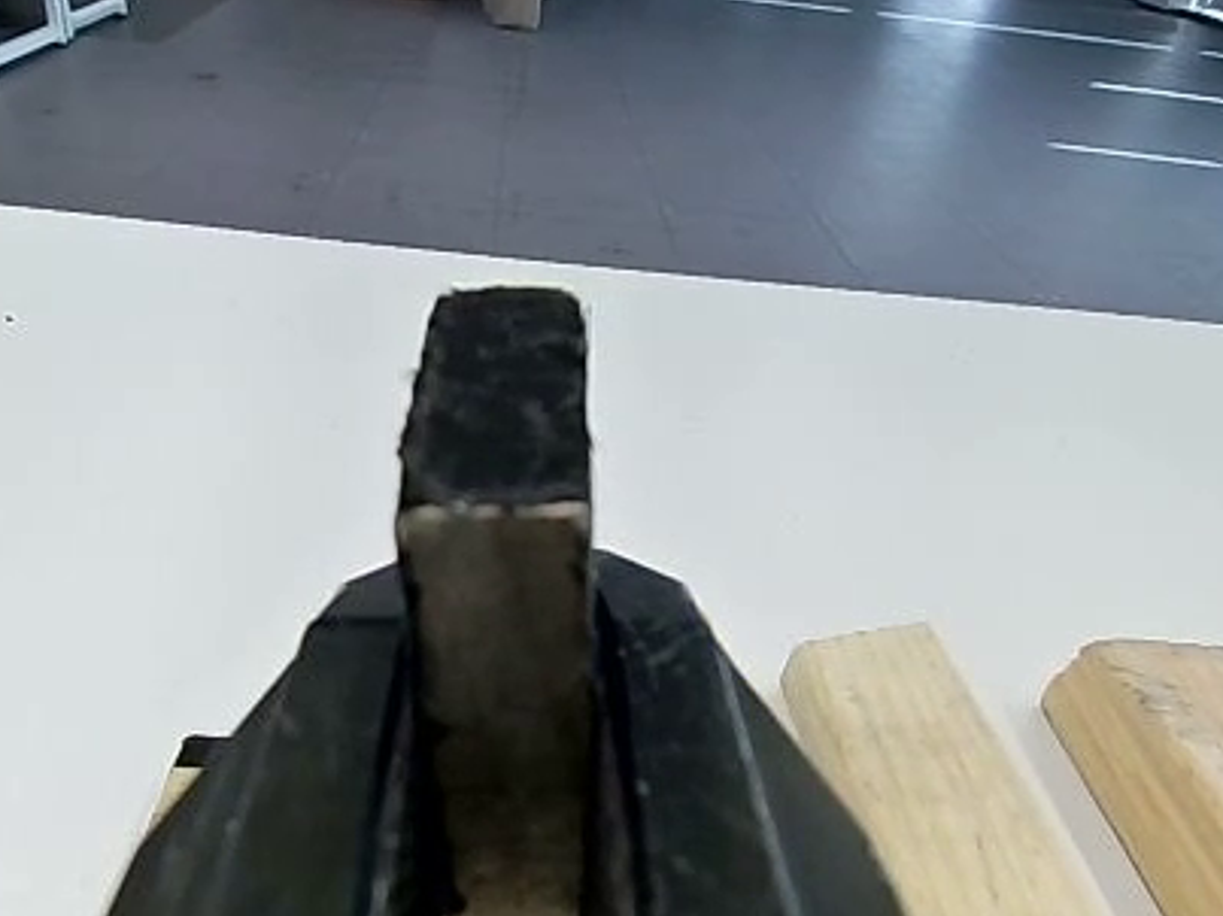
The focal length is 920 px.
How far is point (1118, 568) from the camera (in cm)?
27.8
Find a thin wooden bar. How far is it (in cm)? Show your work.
Pixel: (505, 793)
Opposite edges: (429, 750), (587, 750)
Size in pixels = 587 - 429 = 158 px
Actual size ≈ 1.2 cm
Depth = focal length × actual size / size in pixels = 920 × 1.2 / 158 = 7.0 cm
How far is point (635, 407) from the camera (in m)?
0.32
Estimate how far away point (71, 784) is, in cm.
18.9
